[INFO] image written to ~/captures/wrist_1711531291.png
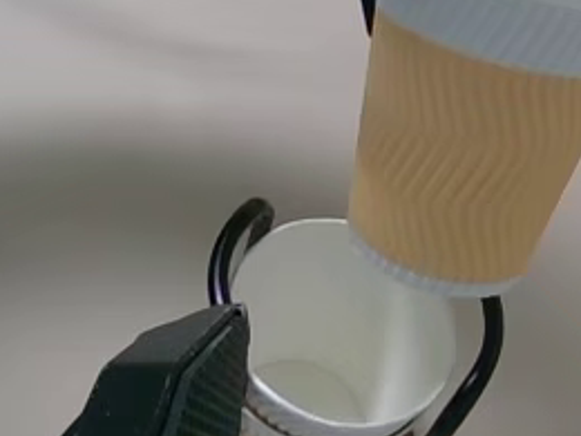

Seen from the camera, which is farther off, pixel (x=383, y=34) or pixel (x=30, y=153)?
Pixel (x=30, y=153)
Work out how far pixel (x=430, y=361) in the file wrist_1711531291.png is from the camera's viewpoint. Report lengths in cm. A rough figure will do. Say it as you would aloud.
Twenty-eight centimetres
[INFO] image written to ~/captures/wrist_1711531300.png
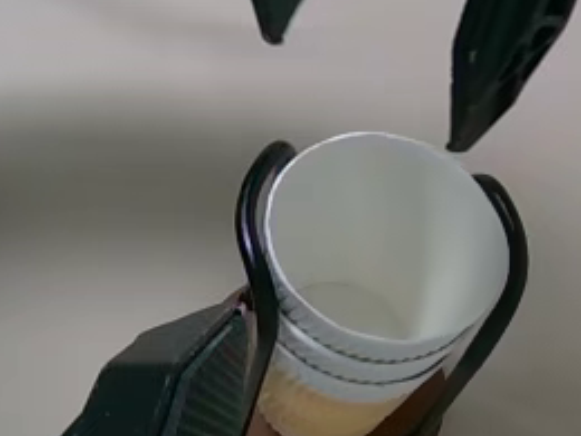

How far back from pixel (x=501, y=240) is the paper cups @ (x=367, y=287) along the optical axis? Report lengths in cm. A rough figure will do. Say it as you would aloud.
Six centimetres
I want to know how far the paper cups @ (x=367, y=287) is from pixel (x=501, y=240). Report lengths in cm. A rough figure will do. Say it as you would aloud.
Seven centimetres
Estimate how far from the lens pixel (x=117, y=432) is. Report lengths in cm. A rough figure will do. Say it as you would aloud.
Seven centimetres
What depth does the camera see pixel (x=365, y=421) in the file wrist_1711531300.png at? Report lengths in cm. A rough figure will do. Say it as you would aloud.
Twenty-nine centimetres
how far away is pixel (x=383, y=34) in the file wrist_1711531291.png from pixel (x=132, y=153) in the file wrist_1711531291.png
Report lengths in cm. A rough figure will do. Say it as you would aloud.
Twenty-three centimetres
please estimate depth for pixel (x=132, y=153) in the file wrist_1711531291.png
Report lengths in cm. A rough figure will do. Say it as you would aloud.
Forty-three centimetres
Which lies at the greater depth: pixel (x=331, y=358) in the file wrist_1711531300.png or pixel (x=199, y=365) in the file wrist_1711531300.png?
Pixel (x=331, y=358) in the file wrist_1711531300.png
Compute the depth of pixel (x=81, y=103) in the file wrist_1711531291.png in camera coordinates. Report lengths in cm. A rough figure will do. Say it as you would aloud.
Forty-four centimetres
